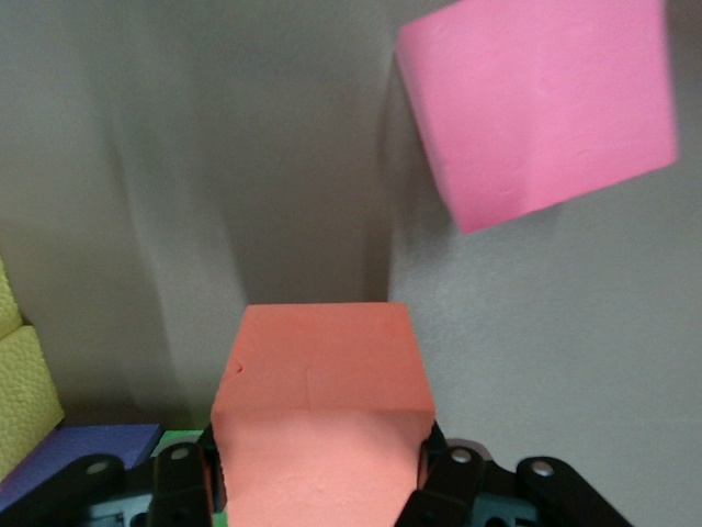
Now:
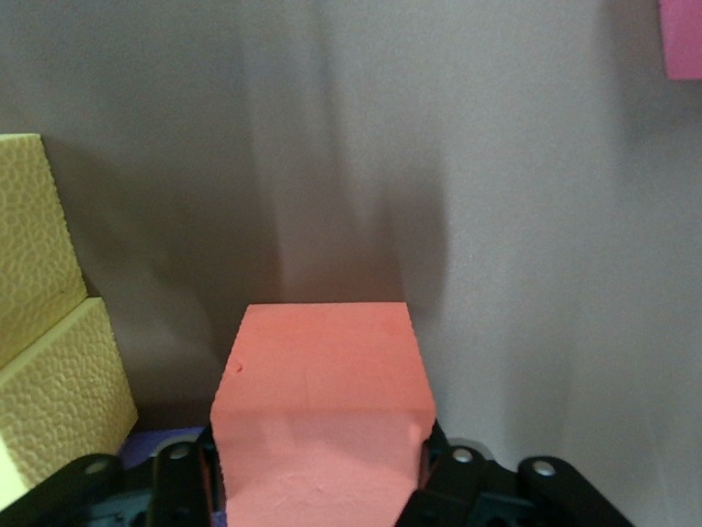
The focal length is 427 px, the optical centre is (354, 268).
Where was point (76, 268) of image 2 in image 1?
[12, 304]
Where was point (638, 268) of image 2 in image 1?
[441, 332]
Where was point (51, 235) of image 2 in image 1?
out of view
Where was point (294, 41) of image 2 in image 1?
[156, 158]
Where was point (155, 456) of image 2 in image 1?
on the gripper
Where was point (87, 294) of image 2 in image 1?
[22, 323]
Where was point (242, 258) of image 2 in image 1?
[132, 305]
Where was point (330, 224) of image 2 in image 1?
[194, 285]
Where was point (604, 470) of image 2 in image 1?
hidden
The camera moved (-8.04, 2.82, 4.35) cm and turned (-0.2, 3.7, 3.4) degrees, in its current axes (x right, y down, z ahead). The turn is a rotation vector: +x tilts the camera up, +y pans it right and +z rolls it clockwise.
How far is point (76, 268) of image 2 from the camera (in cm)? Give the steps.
In image 1: (12, 304)
Lens distortion: small
With the camera's turn undone = (12, 304) rotated by (0.2, -3.7, -3.4) degrees = (-33, 327)
Parallax in x = -33 - 76 = -109 px
Pixels from centre = -33 - 354 = -387 px
Depth = (focal length × move right - pixels from centre × move ahead) / parallax = (427 × (-8.04) - (-387) × 4.35) / (-109) = (-3433.08 - (-1683.45)) / (-109) = -1749.63 / (-109) = 16.1 cm
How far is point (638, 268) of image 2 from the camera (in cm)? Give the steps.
In image 1: (441, 332)
Lens distortion: small
With the camera's turn undone = (441, 332) rotated by (0.2, -3.7, -3.4) degrees = (416, 325)
Parallax in x = 416 - 638 = -222 px
Pixels from centre = 416 - 354 = 62 px
Depth = (focal length × move right - pixels from centre × move ahead) / parallax = (427 × (-8.04) - 62 × 4.35) / (-222) = (-3433.08 - 269.7) / (-222) = -3702.78 / (-222) = 16.7 cm
